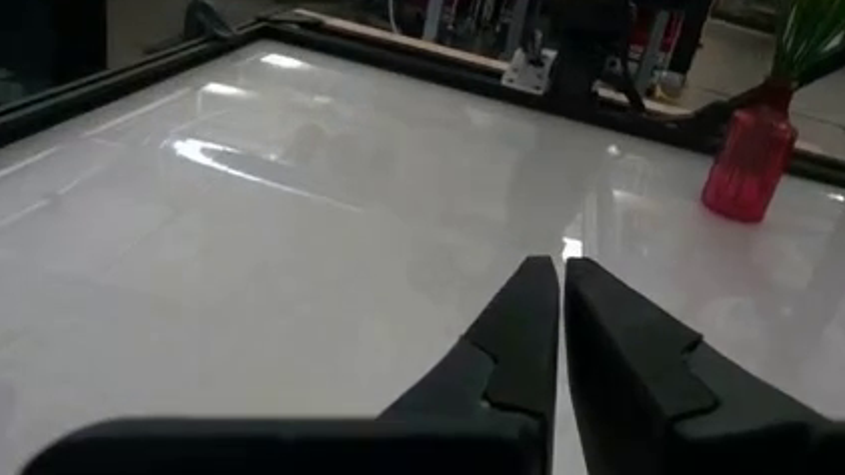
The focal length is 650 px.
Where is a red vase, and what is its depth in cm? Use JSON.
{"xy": [745, 175], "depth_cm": 57.8}
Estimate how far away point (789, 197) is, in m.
0.680
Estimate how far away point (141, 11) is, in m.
3.510
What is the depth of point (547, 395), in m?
0.063
